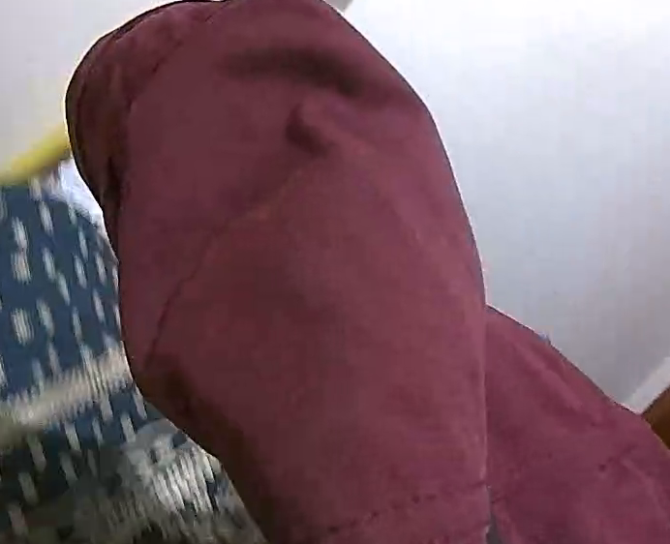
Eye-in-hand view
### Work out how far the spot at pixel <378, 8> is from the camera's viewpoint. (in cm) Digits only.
133.1

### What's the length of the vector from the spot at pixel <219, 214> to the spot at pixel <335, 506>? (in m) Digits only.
0.064

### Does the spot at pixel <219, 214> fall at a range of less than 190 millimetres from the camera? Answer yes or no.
yes

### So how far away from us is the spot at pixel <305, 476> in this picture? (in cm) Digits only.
8.8

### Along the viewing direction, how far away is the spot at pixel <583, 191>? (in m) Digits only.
1.705

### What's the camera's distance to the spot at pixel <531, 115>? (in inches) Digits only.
60.8

